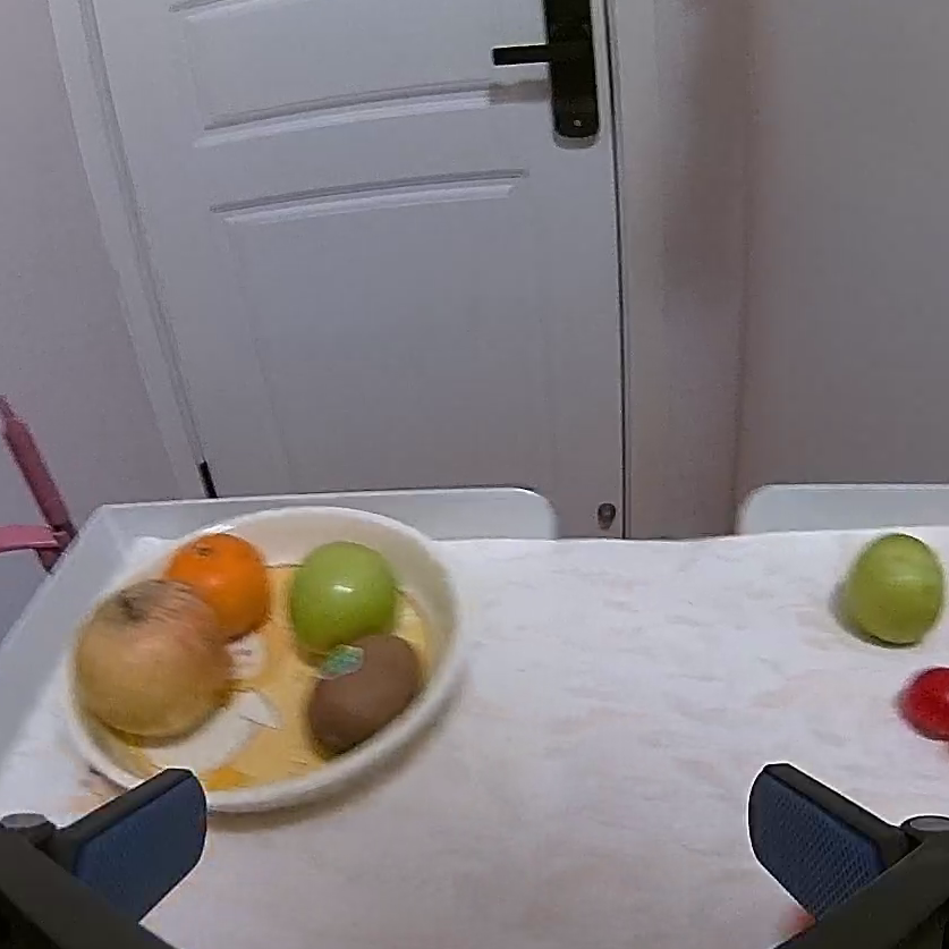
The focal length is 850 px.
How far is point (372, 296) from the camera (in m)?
1.267
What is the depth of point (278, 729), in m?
0.375
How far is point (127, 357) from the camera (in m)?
1.318
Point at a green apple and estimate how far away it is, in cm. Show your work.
Location: (347, 593)
Opposite edges: (289, 609), (394, 576)
Apparent size = √((394 − 289)² + (609 − 576)²) = 110 px
Physical size ≈ 5.1 cm
Depth = focal length × physical size ÷ apparent size = 850 × 5.1 ÷ 110 = 39.4 cm
